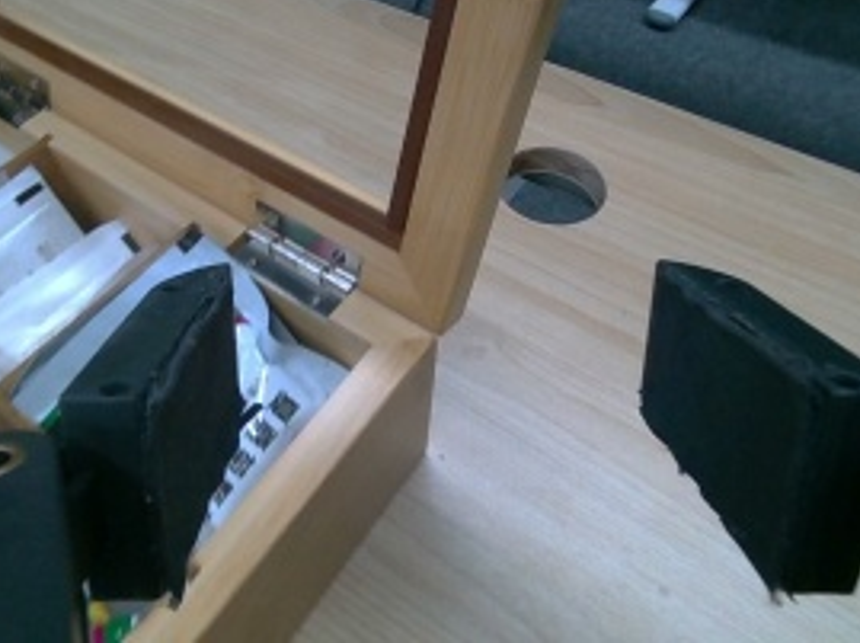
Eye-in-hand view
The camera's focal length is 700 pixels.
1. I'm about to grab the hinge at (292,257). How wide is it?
roughly 1.8 cm
